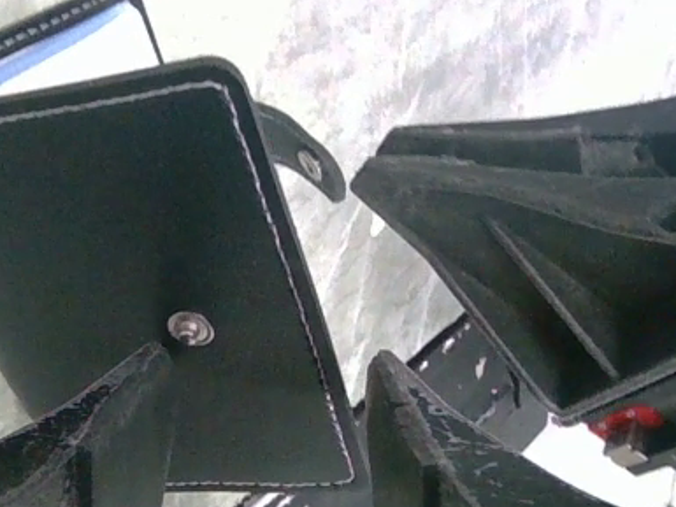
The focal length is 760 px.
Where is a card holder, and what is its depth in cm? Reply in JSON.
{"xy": [86, 192], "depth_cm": 13.0}
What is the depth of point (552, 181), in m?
0.16
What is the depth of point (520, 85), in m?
0.35
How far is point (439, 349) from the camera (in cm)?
35.3
